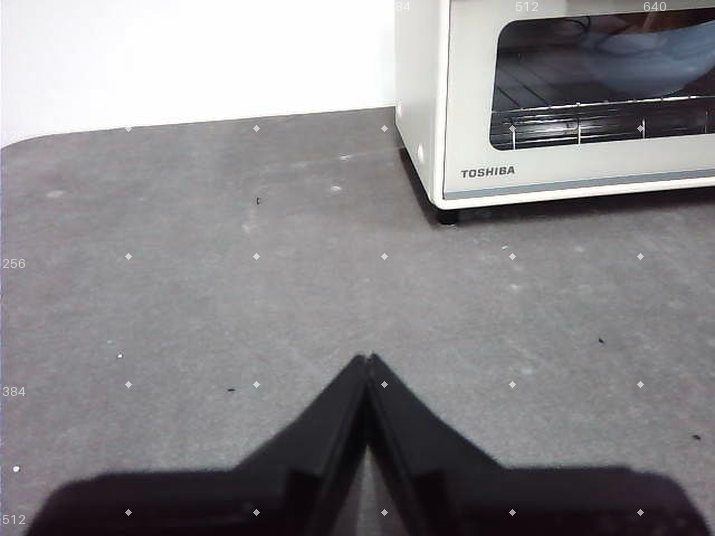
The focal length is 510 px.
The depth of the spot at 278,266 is 15.1 in.
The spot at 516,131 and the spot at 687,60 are 5.1 in apart.
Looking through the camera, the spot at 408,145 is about 18.8 in away.
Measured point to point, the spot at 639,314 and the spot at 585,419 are 4.0 in apart.
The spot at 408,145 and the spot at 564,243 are 6.8 in apart.
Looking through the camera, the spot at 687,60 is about 14.1 in away.
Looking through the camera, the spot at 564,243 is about 15.4 in away.
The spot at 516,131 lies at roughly 14.4 in from the camera.
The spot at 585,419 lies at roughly 10.0 in from the camera.
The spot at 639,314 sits 12.6 in from the camera.
